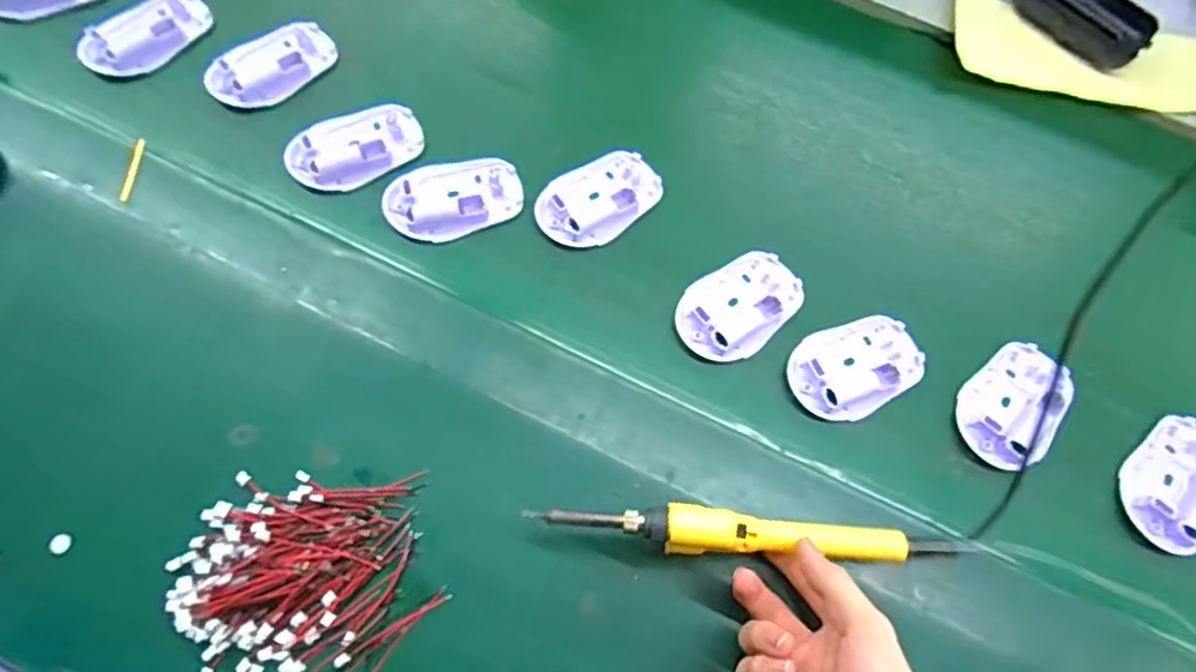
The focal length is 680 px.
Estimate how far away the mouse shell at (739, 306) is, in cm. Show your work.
Edge pixels: (781, 261), (690, 351)
Actual size across the view ~ 8.8 cm
Size in the image = sqrt((781 - 690)**2 + (351 - 261)**2) = 128 px
Distance = focal length * actual size / size in the image = 680 * 8.8 / 128 = 46.8 cm
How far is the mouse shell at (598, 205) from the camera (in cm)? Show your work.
Edge pixels: (540, 230), (656, 172)
Actual size across the view ~ 9.4 cm
Size in the image = sqrt((656 - 540)**2 + (230 - 172)**2) = 130 px
Distance = focal length * actual size / size in the image = 680 * 9.4 / 130 = 49.2 cm
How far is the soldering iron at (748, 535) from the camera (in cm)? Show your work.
Edge pixels: (525, 511), (909, 558)
Actual size across the view ~ 21.8 cm
Size in the image = sqrt((909 - 525)**2 + (558 - 511)**2) = 387 px
Distance = focal length * actual size / size in the image = 680 * 21.8 / 387 = 38.3 cm
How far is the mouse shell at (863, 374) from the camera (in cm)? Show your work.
Edge pixels: (795, 399), (906, 326)
Actual size across the view ~ 9.0 cm
Size in the image = sqrt((906 - 795)**2 + (399 - 326)**2) = 133 px
Distance = focal length * actual size / size in the image = 680 * 9.0 / 133 = 46.0 cm
